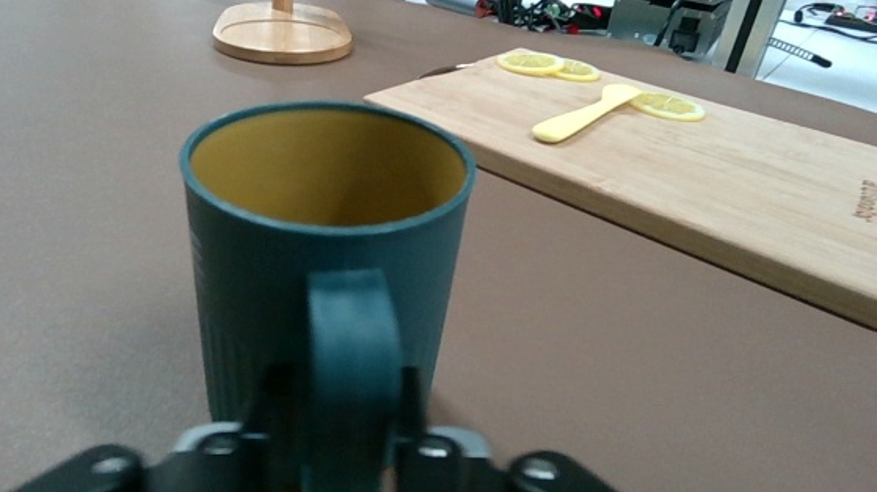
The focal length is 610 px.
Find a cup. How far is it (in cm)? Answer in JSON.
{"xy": [328, 206], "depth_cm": 21.1}
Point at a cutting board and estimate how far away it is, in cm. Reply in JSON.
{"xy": [767, 198], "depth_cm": 35.5}
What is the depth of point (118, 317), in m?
0.24
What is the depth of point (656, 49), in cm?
65.4
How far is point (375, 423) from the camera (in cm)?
13.1
